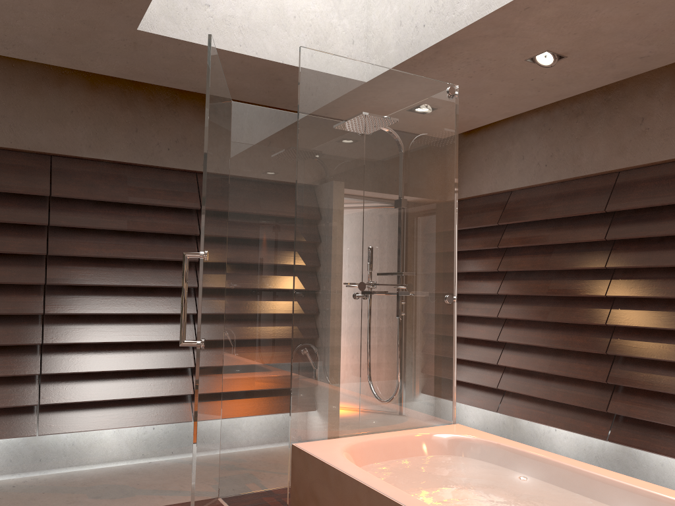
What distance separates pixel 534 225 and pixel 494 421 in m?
1.70

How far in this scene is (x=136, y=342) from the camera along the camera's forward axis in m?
4.06

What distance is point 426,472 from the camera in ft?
7.73

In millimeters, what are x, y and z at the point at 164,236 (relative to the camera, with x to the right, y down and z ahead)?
(-1238, -120, 4182)

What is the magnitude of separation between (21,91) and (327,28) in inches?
79.2

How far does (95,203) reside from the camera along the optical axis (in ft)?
13.0

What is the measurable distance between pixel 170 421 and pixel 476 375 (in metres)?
2.50

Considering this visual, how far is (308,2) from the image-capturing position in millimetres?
3629

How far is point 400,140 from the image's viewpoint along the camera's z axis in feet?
9.16

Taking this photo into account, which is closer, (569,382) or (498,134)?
(569,382)

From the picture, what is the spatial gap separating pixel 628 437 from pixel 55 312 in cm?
374

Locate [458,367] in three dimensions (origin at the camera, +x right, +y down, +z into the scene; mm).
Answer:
(1071, 1013, 5177)

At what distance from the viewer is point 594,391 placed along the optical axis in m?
3.99

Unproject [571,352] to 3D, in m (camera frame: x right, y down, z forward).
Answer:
(1.68, 0.71, 4.20)

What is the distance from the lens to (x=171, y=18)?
10.5 ft

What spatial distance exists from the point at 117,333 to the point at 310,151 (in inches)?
85.8

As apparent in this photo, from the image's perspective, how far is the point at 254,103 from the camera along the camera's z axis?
15.0 feet

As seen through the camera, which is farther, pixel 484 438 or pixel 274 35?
pixel 274 35

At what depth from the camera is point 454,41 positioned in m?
3.16

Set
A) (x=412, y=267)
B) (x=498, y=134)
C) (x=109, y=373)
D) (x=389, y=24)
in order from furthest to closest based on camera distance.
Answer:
1. (x=498, y=134)
2. (x=109, y=373)
3. (x=389, y=24)
4. (x=412, y=267)

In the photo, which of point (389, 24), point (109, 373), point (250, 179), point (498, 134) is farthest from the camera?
point (498, 134)

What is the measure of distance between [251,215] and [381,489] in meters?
1.87

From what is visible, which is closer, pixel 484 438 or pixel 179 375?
pixel 484 438
